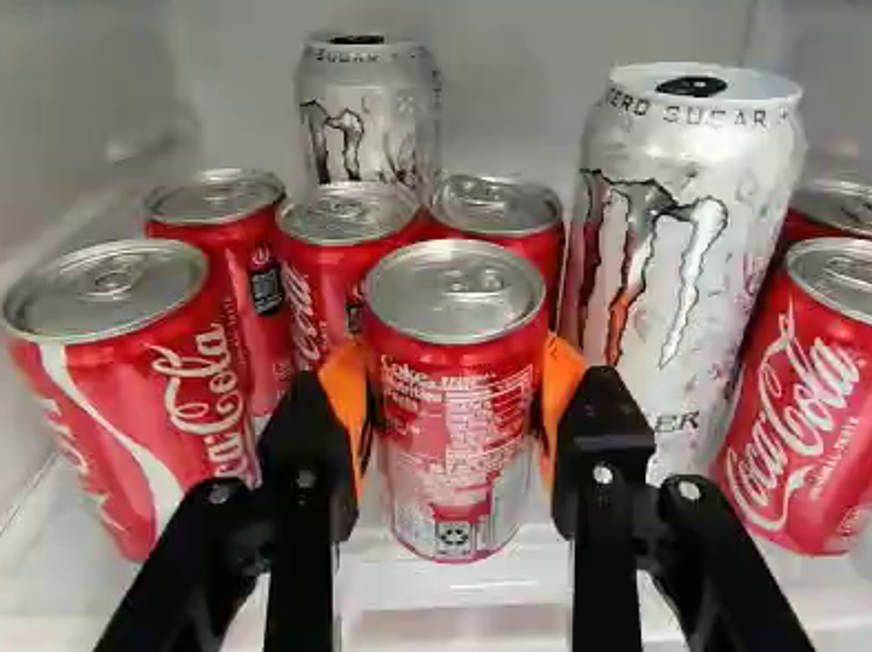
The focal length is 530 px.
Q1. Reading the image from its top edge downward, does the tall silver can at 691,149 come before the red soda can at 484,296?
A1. Yes

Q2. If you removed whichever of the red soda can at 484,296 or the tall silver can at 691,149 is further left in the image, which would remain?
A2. The tall silver can

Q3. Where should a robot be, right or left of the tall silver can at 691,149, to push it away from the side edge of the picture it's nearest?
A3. Right

